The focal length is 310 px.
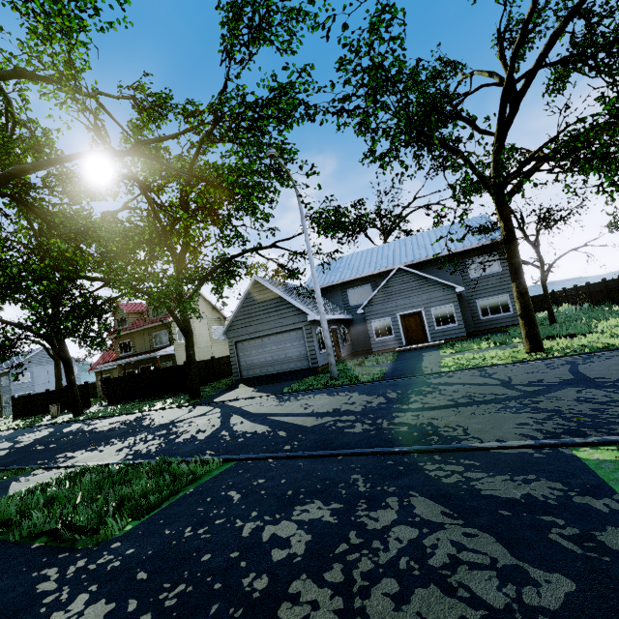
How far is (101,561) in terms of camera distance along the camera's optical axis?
339cm

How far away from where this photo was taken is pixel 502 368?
1005 centimetres

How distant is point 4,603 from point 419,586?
12.9 ft

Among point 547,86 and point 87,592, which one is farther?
point 547,86

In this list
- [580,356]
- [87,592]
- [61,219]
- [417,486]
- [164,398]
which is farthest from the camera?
[164,398]

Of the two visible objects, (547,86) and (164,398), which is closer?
(547,86)

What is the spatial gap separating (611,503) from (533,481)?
68cm

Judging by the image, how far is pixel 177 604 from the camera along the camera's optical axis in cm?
255

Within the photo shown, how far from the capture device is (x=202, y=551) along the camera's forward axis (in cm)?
321

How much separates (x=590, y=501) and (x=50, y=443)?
55.1 ft

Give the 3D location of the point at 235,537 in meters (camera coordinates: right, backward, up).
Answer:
(-0.80, -3.37, -2.48)

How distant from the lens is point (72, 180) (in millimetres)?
22047

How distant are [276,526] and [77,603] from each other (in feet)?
6.09

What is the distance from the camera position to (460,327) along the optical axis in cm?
1958

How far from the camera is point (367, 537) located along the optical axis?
2.95 meters

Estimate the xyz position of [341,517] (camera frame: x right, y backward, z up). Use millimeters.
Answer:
(352, -3361, -2264)

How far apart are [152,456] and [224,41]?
14389 mm

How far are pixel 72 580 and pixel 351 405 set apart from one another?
6.76 metres

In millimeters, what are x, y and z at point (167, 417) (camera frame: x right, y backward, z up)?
(-6148, -13430, -4679)

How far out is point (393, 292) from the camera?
2125 centimetres

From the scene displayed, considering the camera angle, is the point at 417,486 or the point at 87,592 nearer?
the point at 87,592

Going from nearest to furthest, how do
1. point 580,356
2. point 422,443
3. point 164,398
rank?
point 422,443
point 580,356
point 164,398

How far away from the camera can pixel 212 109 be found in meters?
10.7
